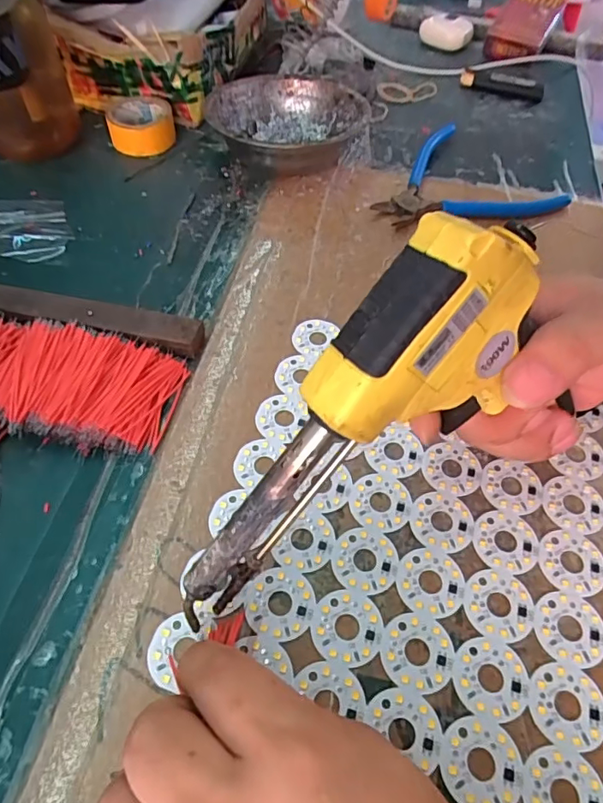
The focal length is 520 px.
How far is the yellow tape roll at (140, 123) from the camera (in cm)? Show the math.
Edges: (107, 127), (175, 127)
Physical size across the view ≈ 5.8 cm
Apparent size = 175 - 107 = 68 px
Depth = focal length × physical size / apparent size = 520 × 5.8 / 68 = 44.4 cm
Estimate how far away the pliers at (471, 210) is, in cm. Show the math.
Edges: (370, 206), (570, 205)
Physical size across the view ≈ 15.7 cm
Apparent size = √((570 - 370)² + (206 - 205)²) = 200 px
Depth = focal length × physical size / apparent size = 520 × 15.7 / 200 = 40.8 cm
